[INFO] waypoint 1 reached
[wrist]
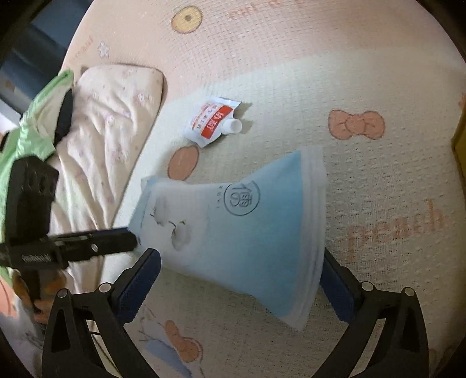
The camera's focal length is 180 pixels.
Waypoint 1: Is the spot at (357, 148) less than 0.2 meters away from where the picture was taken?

Yes

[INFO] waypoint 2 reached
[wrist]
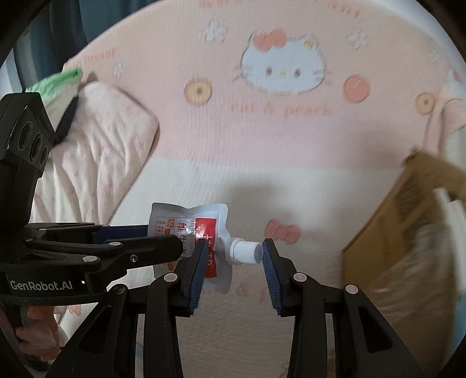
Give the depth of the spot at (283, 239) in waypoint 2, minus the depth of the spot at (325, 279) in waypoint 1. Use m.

0.182 meters

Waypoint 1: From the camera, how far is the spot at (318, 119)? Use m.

0.146 meters

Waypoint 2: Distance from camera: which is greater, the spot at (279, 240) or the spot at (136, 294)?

The spot at (279, 240)

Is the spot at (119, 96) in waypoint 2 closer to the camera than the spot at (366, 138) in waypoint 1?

No

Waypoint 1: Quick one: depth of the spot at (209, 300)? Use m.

0.136 meters

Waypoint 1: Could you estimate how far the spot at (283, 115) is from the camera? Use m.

0.170 meters

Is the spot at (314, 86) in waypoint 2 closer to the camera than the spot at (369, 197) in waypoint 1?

No

